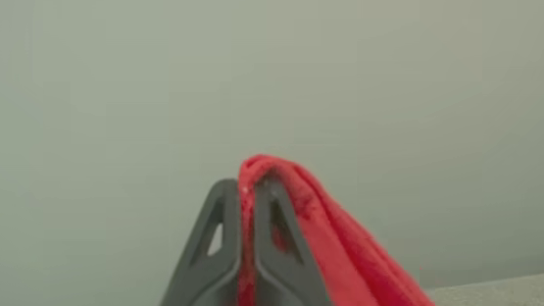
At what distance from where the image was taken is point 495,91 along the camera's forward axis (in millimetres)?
547

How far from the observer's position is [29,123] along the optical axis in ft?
1.821

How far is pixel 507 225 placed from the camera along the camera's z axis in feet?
2.067

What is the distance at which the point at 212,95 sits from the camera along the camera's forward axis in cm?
54.3

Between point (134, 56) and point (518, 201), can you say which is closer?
point (134, 56)

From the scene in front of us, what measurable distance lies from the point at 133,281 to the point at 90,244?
0.085m

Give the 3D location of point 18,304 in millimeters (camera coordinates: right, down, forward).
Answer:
(-391, 234, 695)

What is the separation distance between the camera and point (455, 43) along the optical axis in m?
0.521

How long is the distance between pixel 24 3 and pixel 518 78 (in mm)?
535

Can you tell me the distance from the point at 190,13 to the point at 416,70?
249 mm

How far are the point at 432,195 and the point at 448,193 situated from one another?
0.75 inches

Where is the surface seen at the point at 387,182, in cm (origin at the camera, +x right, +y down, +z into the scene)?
(14.0, 3.7, 59.9)

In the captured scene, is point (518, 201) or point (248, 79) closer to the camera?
point (248, 79)

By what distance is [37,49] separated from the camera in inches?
20.19

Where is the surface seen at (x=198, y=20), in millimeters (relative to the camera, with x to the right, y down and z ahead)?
(-78, -140, 504)

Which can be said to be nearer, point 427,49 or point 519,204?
point 427,49

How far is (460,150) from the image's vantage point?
0.580 m

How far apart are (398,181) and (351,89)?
13.7 cm

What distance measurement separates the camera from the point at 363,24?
20.10 inches

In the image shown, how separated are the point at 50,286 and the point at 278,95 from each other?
17.61 inches

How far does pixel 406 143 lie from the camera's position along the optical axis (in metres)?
0.575
